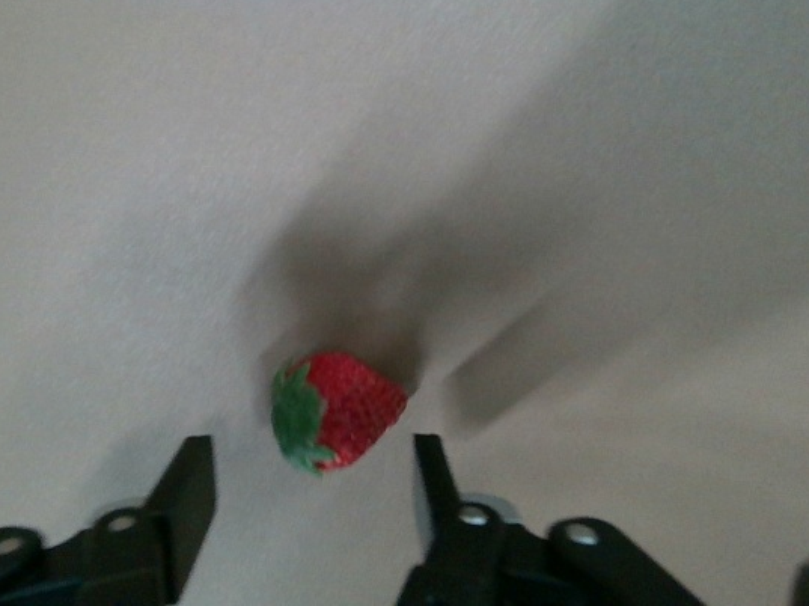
Hey, how wide's the strawberry seen at <336, 412>? -> Approx. 3.2 cm.
How far from the camera would you say the strawberry seen at <336, 412> is? -> Approx. 14.7 cm.
